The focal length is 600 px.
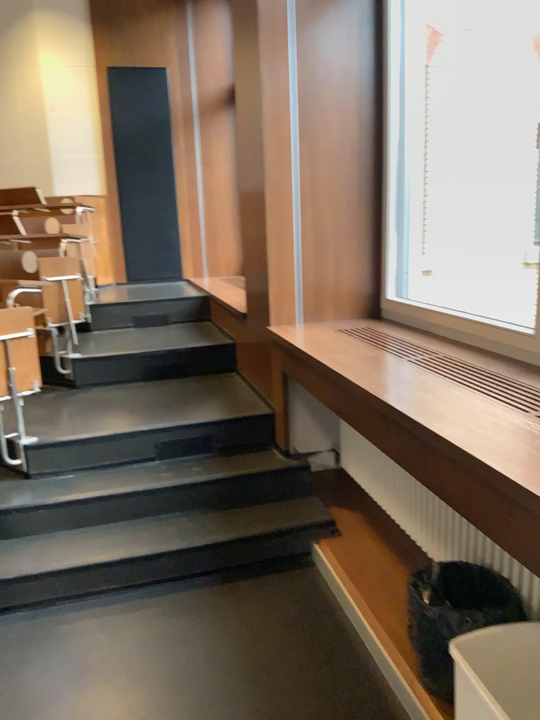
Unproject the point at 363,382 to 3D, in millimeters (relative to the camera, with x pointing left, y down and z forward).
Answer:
(-325, 105, 2074)

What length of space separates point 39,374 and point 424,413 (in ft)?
6.69

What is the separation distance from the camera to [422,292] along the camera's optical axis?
128 inches

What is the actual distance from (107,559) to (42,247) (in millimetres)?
2413

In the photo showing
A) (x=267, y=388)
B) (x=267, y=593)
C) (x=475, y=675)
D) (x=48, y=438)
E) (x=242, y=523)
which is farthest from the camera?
(x=267, y=388)

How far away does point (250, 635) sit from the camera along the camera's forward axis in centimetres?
222

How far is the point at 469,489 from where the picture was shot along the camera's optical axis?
1440mm

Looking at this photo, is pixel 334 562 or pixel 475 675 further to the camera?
pixel 334 562

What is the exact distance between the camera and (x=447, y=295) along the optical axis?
329 centimetres

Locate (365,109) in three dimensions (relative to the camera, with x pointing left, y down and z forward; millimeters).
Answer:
(-486, -1218, 3010)

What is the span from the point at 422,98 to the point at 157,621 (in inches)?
107

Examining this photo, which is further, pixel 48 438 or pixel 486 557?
pixel 48 438

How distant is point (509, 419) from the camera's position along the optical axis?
5.26 ft

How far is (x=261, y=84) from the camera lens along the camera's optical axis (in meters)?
3.15

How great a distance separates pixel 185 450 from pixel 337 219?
4.71 ft

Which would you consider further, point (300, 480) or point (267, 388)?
point (267, 388)

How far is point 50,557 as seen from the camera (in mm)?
2506

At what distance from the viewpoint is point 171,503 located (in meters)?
2.84

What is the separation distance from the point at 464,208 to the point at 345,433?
4.44 feet

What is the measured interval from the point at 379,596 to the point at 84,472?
153 cm

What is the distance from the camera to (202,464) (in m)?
3.06

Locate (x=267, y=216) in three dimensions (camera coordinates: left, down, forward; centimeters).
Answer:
(1, -71, 312)

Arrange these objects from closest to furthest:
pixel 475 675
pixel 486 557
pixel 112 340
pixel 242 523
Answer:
pixel 475 675 → pixel 486 557 → pixel 242 523 → pixel 112 340
